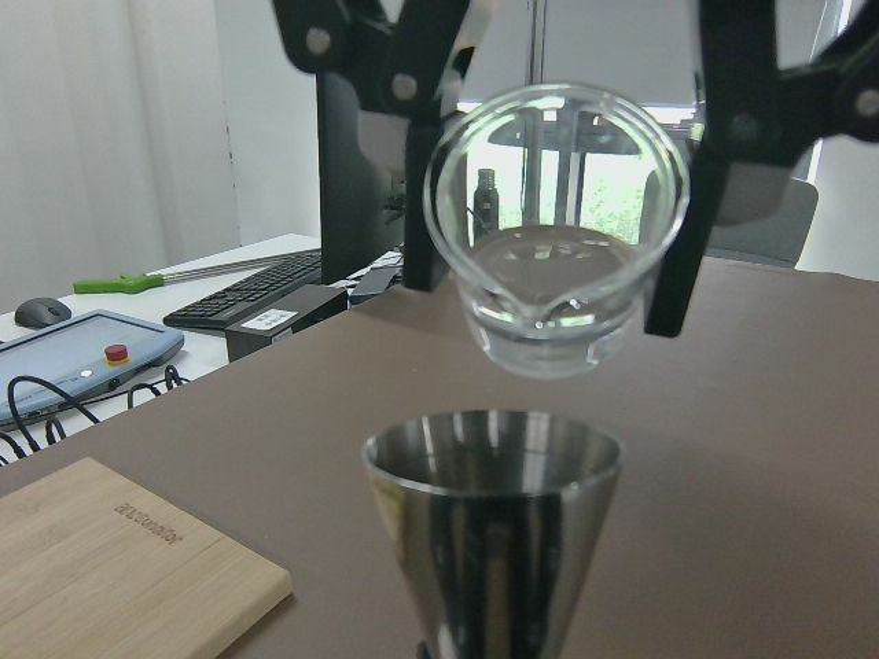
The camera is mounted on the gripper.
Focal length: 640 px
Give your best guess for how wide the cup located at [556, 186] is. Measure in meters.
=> Probably around 0.050 m.
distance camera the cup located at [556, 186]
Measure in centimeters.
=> About 12.9 cm from the camera.
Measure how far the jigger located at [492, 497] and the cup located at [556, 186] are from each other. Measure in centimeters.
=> About 6.8 cm apart.
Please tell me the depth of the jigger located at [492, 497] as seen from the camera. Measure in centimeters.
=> Maybe 14.0 cm.
